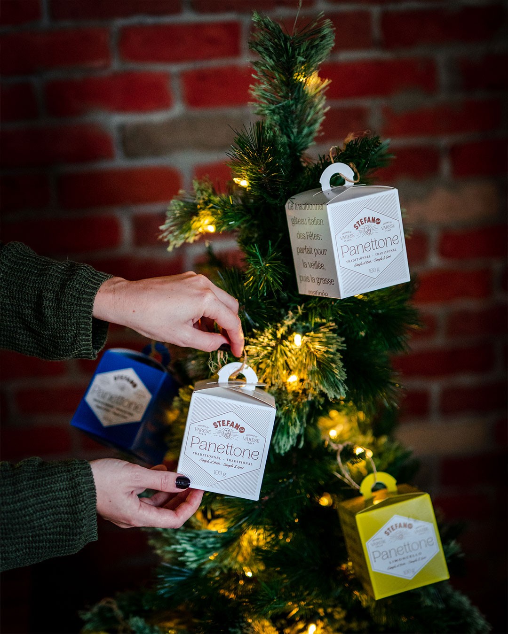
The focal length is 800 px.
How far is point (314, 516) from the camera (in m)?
0.90
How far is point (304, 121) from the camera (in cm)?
83.4
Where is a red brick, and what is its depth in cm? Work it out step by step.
Location: (109, 94)
Edges: (47, 97), (169, 90)
Size in pixels = sqrt((169 - 47)^2 + (97 - 90)^2) = 122 px
Real size: about 17.9 cm
Distance = focal length * real size / size in pixels = 800 * 17.9 / 122 = 117.4 cm
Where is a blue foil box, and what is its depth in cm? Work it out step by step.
Location: (128, 404)
Edges: (123, 348), (134, 456)
Size in pixels = sqrt((134 - 123)^2 + (456 - 348)^2) = 109 px
Real size: about 12.4 cm
Distance = focal length * real size / size in pixels = 800 * 12.4 / 109 = 91.0 cm
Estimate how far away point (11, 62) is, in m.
1.14
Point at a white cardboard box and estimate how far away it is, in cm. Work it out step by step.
Location: (346, 237)
Edges: (307, 191), (386, 286)
Size in pixels = sqrt((386 - 307)^2 + (286 - 191)^2) = 124 px
Real size: about 11.7 cm
Distance = focal length * real size / size in pixels = 800 * 11.7 / 124 = 75.5 cm
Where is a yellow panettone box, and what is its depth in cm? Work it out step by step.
Location: (392, 537)
Edges: (366, 476), (413, 587)
Size in pixels = sqrt((413 - 366)^2 + (587 - 476)^2) = 121 px
Real size: about 12.3 cm
Distance = focal length * real size / size in pixels = 800 * 12.3 / 121 = 81.3 cm
